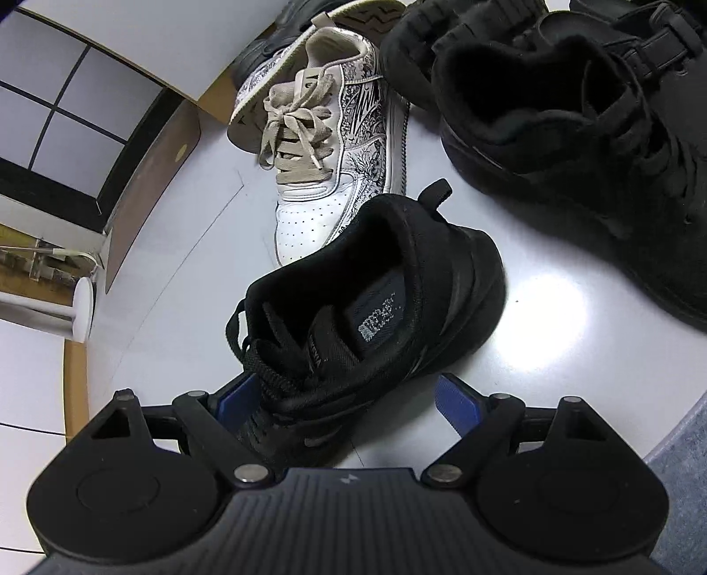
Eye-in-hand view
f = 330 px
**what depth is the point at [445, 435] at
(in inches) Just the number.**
8.9

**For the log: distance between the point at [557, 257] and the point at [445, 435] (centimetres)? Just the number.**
15.6

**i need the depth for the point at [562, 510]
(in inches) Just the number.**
1.6

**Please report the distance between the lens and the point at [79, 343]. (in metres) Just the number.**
0.865

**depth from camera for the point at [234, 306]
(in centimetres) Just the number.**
39.4

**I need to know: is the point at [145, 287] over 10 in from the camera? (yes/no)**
yes

